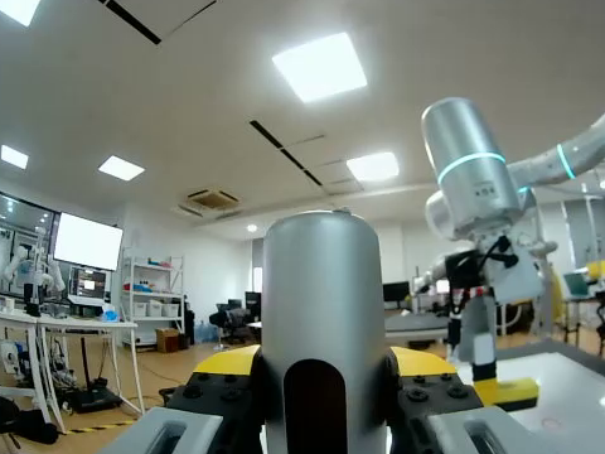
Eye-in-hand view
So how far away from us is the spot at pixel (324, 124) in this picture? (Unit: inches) The estimated depth of the spot at pixel (324, 124) from the camera is 102.5 in.
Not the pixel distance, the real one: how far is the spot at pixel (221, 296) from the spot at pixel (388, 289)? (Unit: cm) Taking depth into account, the spot at pixel (221, 296) and the spot at pixel (388, 289) are 357.1 cm apart.
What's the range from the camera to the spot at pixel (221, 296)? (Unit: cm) From the viewpoint of this photo, the spot at pixel (221, 296) is 562.6 cm away.
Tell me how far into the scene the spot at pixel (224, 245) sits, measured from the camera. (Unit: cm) Seen from the camera, the spot at pixel (224, 245) lies at a depth of 602.3 cm.
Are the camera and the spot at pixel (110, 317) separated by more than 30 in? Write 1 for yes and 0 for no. 1
